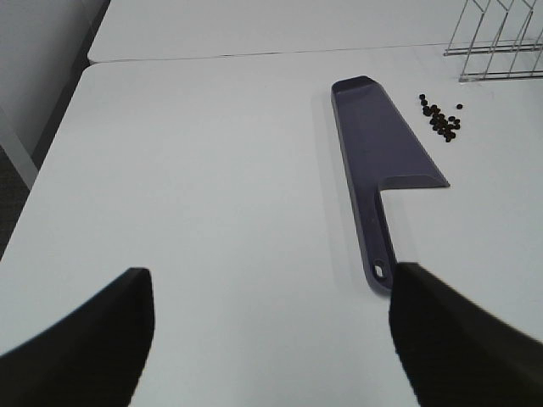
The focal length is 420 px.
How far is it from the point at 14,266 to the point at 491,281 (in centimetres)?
46.4

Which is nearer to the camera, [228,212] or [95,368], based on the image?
[95,368]

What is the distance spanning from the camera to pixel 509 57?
0.66 m

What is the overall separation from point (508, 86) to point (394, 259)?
0.36 meters

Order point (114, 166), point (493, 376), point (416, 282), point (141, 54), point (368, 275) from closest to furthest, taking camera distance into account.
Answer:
point (493, 376) → point (416, 282) → point (368, 275) → point (114, 166) → point (141, 54)

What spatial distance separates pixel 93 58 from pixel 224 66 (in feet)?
0.71

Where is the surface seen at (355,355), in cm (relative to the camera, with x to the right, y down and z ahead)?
(7.0, 14.1, 34.9)

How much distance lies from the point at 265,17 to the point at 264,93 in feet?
0.77

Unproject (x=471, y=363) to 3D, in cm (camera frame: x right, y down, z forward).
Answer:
(3.8, 3.4, 8.0)

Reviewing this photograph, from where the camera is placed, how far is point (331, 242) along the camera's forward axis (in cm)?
42.9

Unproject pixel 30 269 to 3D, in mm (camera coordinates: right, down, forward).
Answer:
(-239, 84, 422)

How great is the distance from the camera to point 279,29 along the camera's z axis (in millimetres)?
733

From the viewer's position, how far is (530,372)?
0.07 m

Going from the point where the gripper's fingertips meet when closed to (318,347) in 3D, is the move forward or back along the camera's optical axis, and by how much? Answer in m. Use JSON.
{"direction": "forward", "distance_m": 0.236}

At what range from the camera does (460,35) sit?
0.70 m

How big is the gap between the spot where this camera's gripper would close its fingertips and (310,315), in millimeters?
272

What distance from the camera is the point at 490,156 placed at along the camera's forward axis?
51.1 cm

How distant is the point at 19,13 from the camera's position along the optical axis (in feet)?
1.92

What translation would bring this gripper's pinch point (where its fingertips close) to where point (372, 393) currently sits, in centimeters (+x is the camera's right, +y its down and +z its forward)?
(7.9, 13.0, 20.7)

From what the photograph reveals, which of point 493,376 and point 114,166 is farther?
point 114,166

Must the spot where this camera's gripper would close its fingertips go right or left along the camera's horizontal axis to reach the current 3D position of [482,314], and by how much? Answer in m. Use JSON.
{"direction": "right", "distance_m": 0.045}

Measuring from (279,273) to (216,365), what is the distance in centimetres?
10.1

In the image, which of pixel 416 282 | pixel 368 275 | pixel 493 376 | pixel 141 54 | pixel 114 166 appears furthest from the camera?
pixel 141 54

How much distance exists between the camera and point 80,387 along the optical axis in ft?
0.25

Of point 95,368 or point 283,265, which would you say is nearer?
point 95,368

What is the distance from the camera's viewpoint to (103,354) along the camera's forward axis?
0.09m

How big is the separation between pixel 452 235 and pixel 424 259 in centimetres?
4.6
